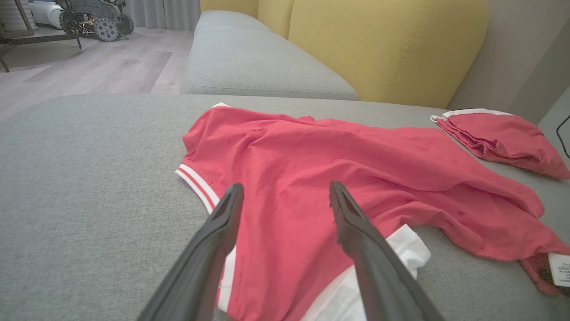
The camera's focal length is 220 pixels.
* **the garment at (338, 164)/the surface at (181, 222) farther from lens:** the garment at (338, 164)
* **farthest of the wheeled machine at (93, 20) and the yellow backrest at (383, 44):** the wheeled machine
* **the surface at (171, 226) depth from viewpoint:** 7 inches
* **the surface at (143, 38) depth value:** 91 inches
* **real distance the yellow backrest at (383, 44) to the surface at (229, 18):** 61 inches
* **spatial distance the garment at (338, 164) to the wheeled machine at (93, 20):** 117 inches
